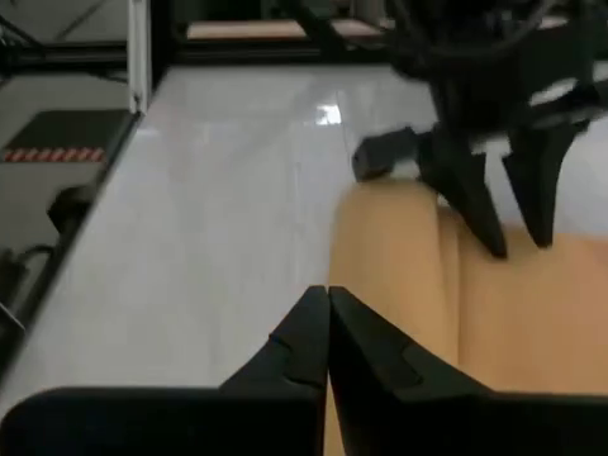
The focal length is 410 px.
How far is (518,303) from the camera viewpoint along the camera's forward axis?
10.00 inches

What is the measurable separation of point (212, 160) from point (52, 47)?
0.344m

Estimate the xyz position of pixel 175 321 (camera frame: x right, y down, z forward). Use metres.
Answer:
(-0.079, 0.057, 0.249)

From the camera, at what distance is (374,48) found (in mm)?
517

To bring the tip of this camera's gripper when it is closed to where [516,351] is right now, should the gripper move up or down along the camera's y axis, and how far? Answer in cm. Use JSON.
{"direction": "down", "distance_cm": 5.0}

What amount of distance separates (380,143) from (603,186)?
205 mm

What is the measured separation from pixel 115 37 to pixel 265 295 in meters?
0.442

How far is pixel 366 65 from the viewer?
1.702 ft

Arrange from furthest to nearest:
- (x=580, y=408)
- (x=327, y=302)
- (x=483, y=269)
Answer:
(x=483, y=269)
(x=327, y=302)
(x=580, y=408)

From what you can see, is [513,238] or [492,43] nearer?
[492,43]

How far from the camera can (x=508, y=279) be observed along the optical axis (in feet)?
0.877

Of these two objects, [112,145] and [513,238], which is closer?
[513,238]

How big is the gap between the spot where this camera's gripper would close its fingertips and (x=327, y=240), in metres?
0.192

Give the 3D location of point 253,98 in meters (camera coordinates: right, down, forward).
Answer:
(-0.057, -0.146, 0.461)

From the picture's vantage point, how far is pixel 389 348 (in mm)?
71

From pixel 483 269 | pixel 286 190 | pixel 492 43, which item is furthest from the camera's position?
pixel 286 190

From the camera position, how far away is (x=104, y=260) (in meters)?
0.284

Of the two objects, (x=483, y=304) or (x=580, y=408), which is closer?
(x=580, y=408)

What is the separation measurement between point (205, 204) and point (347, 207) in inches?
4.48

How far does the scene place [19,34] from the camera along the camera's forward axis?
520 mm

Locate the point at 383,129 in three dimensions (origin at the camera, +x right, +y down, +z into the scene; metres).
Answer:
(0.078, -0.097, 0.407)

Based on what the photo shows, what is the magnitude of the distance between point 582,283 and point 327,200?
0.182 metres

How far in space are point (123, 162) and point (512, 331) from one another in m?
0.337

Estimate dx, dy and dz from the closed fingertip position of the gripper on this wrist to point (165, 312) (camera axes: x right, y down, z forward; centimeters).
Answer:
(-9.4, 3.4, 14.4)

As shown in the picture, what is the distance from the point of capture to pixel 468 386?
0.058 metres

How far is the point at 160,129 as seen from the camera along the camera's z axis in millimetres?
412

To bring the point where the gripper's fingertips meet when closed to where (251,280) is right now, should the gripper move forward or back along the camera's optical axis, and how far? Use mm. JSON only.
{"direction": "forward", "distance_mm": 163}
